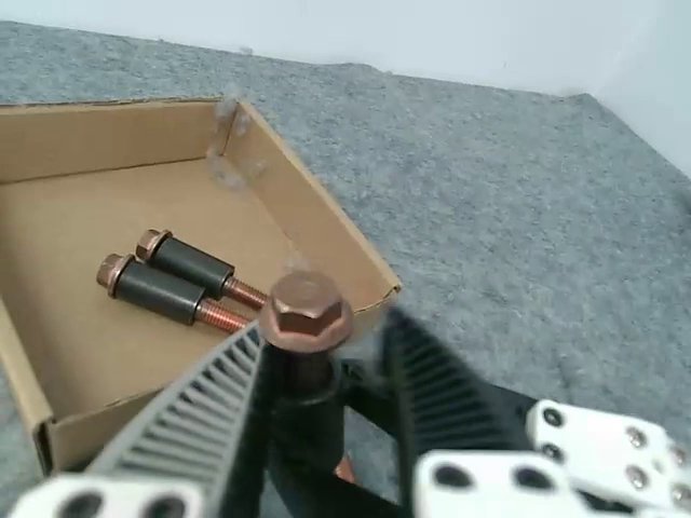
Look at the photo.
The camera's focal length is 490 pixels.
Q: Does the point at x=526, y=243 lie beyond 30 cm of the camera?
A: yes
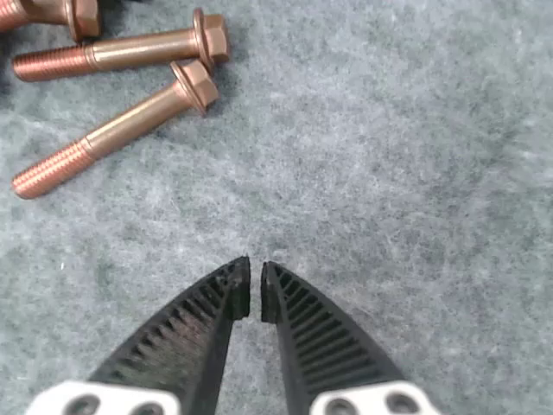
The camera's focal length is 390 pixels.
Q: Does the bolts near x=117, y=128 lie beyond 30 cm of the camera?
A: no
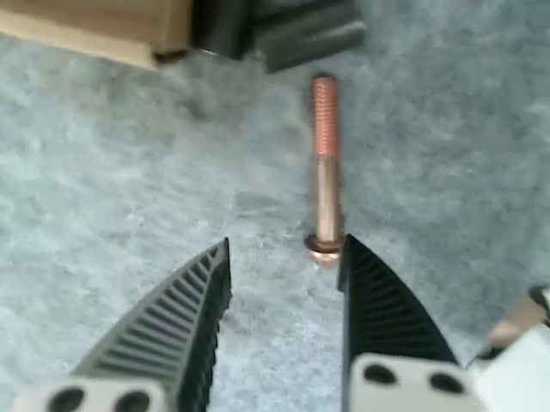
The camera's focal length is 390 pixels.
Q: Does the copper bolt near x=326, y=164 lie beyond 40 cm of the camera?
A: no
